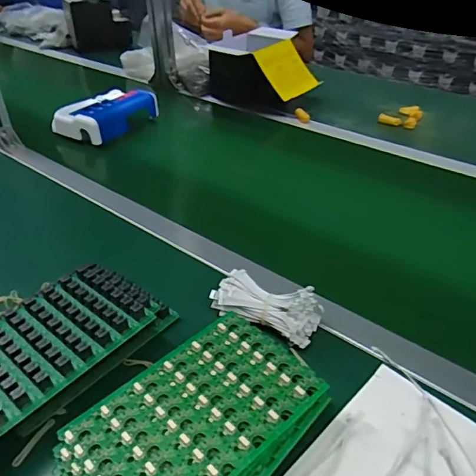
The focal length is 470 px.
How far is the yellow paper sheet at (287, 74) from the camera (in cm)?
103.9
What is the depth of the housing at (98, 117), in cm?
95.0
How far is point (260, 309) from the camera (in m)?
0.480
